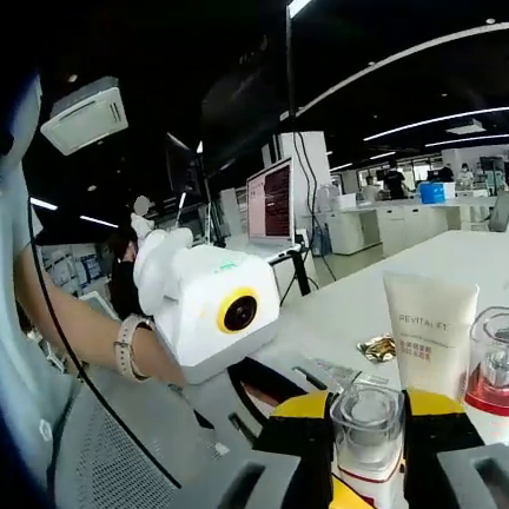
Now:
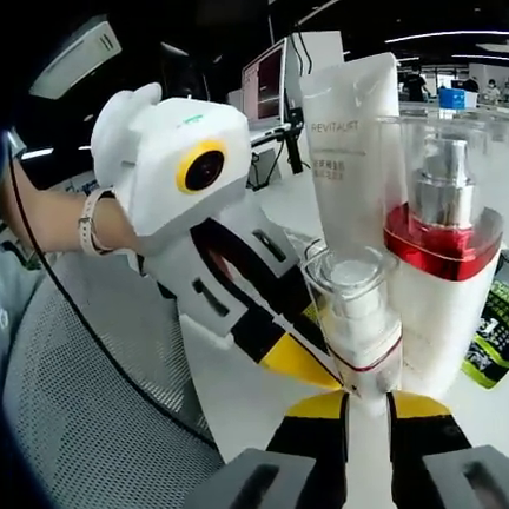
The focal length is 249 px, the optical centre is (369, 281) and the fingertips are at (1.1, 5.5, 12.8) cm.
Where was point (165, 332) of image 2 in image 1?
[204, 457]
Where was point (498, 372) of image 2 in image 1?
out of view
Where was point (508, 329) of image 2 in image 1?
out of view
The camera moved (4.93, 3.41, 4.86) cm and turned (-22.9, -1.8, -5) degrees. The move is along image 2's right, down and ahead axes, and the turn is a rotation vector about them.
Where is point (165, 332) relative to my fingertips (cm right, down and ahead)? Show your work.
Match in image 1: (204, 457)
Lens distortion: too large to triangulate
Estimated depth: about 21.5 cm
Right of the camera: about -24.0 cm
Down from the camera: about 6.1 cm
From the fingertips = (right, down, depth) - fingertips = (-24.0, 6.1, 21.5) - (1.1, 5.5, 12.8) = (-25.1, 0.6, 8.7) cm
Between the fingers? no
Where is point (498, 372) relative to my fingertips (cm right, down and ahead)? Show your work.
Match in image 1: out of view, so can't triangulate
Estimated depth: about 16.1 cm
Right of the camera: about 9.8 cm
Down from the camera: about 6.9 cm
From the fingertips = (right, down, depth) - fingertips = (9.8, 6.9, 16.1) - (1.1, 5.5, 12.8) = (8.7, 1.4, 3.3) cm
Between the fingers? no
